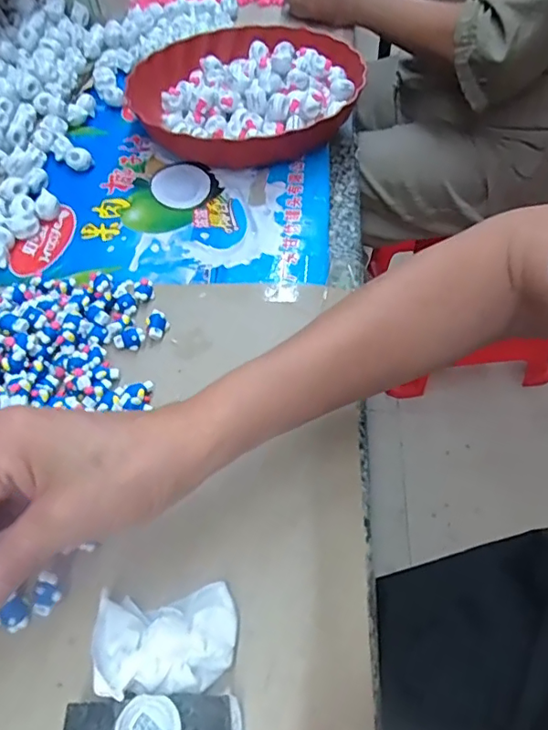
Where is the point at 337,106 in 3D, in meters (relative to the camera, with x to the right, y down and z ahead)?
(0.063, -0.257, 0.530)

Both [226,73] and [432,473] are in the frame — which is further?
[432,473]

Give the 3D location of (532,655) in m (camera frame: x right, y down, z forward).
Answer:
(0.166, 0.186, 0.341)

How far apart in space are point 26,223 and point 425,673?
0.482 metres

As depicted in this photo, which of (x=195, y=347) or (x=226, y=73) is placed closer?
(x=195, y=347)

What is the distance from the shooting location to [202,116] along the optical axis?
554mm

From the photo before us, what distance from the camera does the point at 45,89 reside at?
583 mm

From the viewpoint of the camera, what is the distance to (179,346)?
1.293 ft

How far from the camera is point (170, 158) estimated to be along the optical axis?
0.549 metres

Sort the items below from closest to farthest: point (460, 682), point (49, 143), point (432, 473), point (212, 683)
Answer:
point (212, 683) < point (460, 682) < point (49, 143) < point (432, 473)

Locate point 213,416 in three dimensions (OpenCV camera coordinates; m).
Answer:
(-0.028, 0.024, 0.248)

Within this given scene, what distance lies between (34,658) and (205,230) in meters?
0.343

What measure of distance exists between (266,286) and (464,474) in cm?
80.3

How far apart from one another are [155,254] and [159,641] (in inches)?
12.31

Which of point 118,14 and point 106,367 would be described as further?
point 118,14

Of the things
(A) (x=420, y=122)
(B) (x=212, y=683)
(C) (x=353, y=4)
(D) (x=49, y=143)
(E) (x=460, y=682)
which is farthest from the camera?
(A) (x=420, y=122)

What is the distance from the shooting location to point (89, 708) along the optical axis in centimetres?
24.2

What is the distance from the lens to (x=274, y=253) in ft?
1.490

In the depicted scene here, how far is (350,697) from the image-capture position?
0.261 m

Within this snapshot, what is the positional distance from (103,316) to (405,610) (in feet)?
1.060

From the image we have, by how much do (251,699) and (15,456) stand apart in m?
0.161

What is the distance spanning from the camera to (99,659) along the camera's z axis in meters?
0.247

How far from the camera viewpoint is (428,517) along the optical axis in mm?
1057
